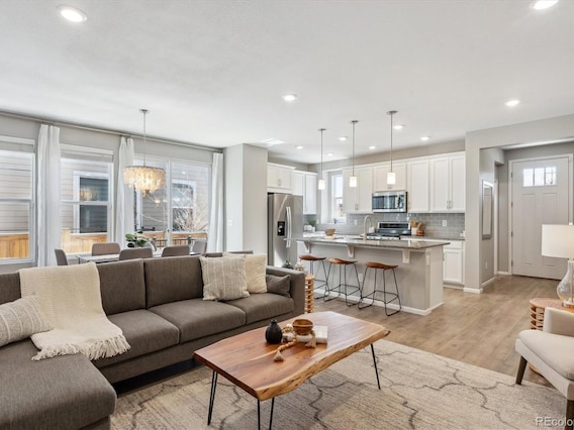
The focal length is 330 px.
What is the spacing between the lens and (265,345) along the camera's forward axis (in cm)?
211

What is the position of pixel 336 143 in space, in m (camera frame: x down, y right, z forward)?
(-1.39, 0.95, 6.46)

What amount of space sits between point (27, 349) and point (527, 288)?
6.95 m

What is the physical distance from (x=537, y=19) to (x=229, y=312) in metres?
3.22

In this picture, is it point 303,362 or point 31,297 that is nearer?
point 303,362

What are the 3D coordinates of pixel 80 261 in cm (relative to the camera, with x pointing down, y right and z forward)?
(61, -270, 423)

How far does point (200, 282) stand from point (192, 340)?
762mm

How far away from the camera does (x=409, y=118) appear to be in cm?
477

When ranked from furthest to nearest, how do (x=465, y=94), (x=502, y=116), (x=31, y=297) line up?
(x=502, y=116), (x=465, y=94), (x=31, y=297)

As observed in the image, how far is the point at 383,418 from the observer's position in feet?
6.81

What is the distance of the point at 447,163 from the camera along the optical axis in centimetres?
620

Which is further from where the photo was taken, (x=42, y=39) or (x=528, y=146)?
(x=528, y=146)

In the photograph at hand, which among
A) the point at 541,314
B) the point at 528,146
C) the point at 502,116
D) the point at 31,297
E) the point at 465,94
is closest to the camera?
the point at 31,297

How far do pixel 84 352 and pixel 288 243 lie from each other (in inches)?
197

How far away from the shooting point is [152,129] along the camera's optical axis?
5.29 m

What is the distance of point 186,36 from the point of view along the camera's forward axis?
255 cm

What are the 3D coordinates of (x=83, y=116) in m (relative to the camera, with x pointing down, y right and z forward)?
(-1.37, -2.83, 4.50)

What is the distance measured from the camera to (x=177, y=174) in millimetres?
6239

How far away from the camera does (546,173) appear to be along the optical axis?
6501 mm

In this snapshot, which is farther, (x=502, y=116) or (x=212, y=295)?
(x=502, y=116)

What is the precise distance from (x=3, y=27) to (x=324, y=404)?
3544 mm

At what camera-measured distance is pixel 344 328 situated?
245cm

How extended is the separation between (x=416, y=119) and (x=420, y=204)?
7.42ft
